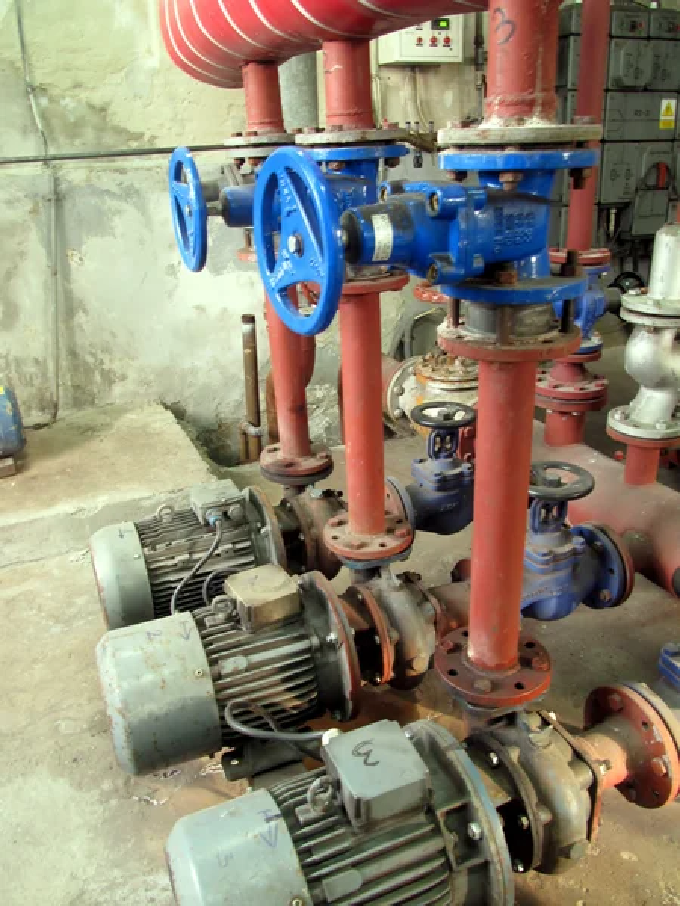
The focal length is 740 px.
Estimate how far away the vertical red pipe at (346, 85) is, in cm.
140.8
